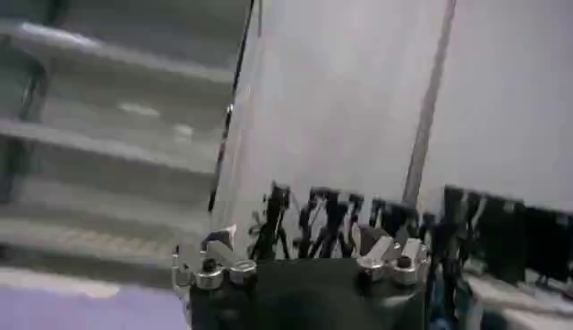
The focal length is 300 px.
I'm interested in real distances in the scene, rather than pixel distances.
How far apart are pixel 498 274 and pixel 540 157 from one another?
0.976 metres

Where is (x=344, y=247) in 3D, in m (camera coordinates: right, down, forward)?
(0.244, 0.343, 1.337)

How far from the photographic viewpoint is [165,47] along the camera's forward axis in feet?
4.739

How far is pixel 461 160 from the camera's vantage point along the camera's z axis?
5.998 ft

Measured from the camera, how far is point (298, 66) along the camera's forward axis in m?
1.659

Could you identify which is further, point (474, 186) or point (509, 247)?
point (474, 186)

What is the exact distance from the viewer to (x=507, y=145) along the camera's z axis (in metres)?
1.841

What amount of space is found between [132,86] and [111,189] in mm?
502

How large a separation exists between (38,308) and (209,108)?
1087 millimetres

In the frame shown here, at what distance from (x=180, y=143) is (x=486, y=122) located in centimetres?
179.8

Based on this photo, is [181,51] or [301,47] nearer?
[181,51]

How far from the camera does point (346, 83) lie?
1713 millimetres

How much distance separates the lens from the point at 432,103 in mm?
1778

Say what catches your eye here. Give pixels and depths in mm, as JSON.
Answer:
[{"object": "shirt", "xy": [72, 309], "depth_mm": 533}]

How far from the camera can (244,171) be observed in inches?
63.71

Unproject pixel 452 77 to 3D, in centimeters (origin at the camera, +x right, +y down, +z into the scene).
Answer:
(97.7, -55.8, 176.9)

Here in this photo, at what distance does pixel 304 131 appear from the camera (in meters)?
1.694

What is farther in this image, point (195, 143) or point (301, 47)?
point (301, 47)
